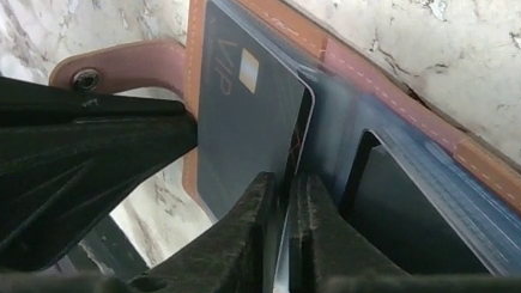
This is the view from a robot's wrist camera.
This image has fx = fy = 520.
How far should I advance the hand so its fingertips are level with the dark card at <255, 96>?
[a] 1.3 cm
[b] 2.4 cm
b
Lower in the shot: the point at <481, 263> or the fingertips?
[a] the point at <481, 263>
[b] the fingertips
a
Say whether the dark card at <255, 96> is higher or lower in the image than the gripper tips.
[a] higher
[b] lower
a
